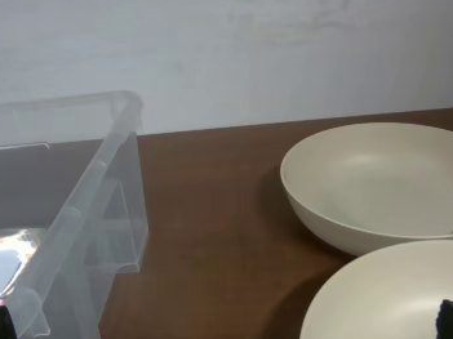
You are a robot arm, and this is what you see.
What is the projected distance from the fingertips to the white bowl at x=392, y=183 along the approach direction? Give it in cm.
32.5

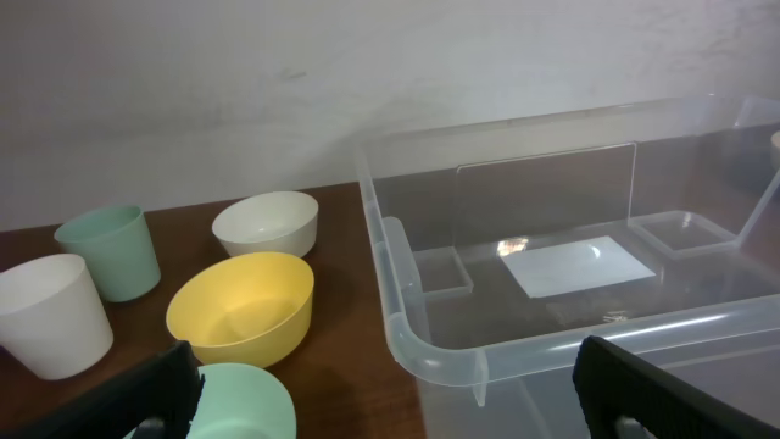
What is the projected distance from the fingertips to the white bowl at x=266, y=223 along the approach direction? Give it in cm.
37.4

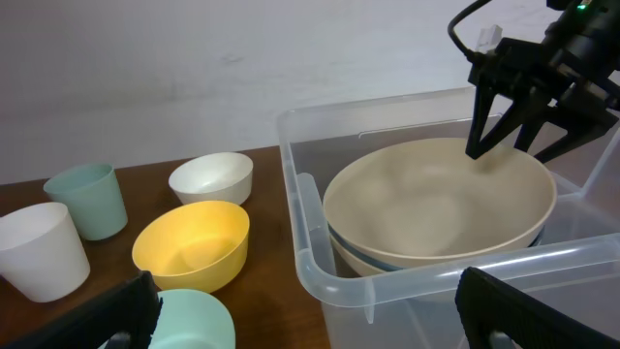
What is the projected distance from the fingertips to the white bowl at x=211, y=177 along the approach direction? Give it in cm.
37.6

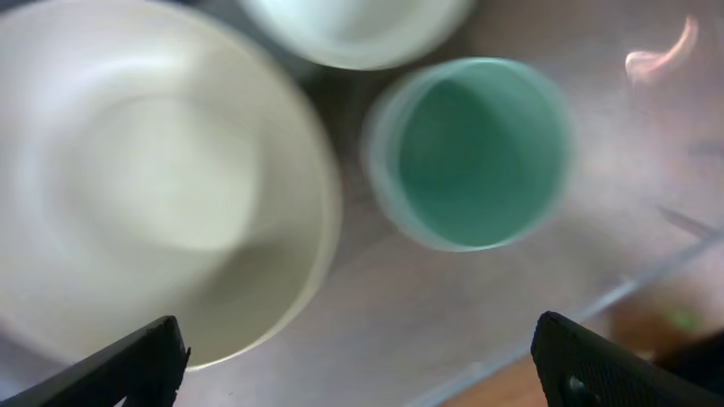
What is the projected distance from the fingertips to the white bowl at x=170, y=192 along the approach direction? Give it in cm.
14.8

